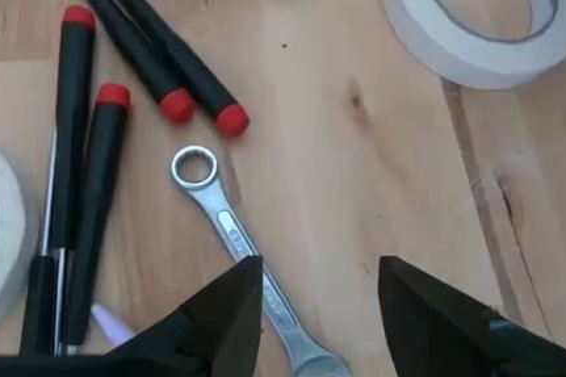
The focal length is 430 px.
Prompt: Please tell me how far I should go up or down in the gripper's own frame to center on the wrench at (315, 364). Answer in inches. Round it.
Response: I'd say 3 inches down.

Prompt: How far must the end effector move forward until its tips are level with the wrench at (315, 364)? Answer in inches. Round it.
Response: 2 inches from the fingertips.

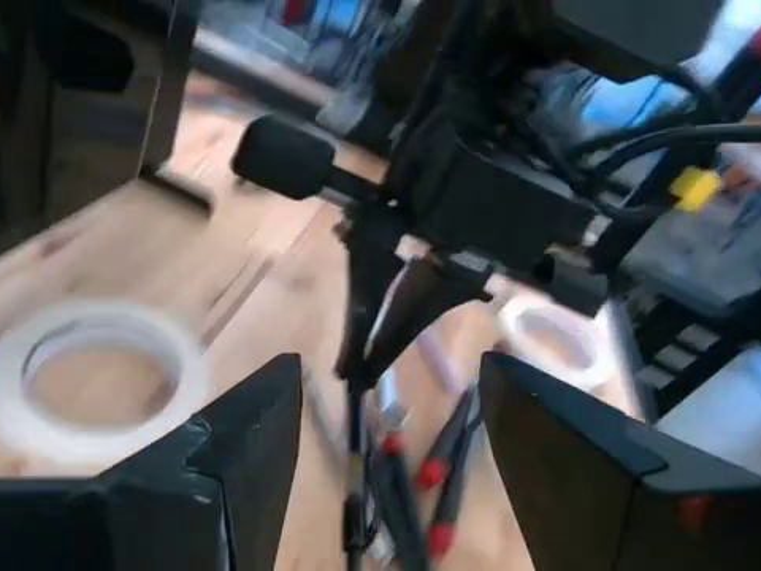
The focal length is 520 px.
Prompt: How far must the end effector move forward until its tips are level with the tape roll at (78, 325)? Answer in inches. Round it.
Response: 7 inches from the fingertips.

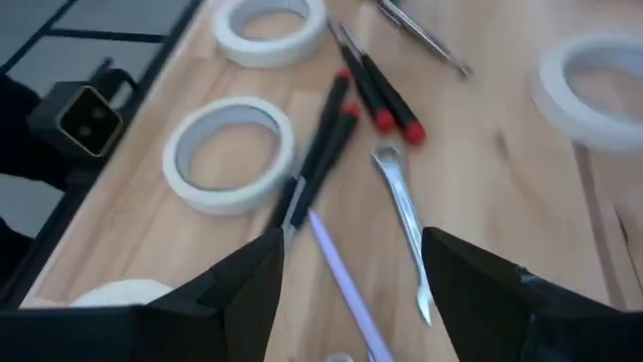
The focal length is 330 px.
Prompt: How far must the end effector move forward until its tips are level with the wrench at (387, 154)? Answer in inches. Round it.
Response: 6 inches from the fingertips.

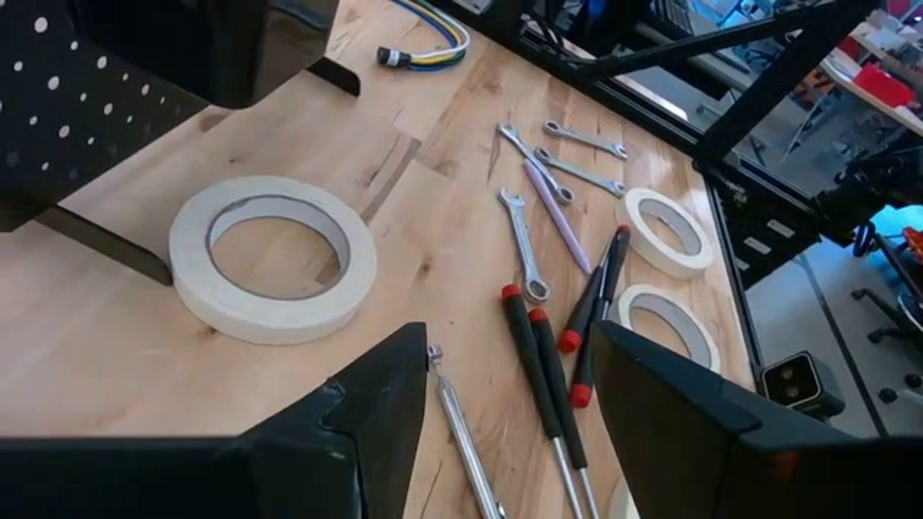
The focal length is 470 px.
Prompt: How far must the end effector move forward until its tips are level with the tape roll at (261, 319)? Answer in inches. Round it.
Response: 5 inches from the fingertips.

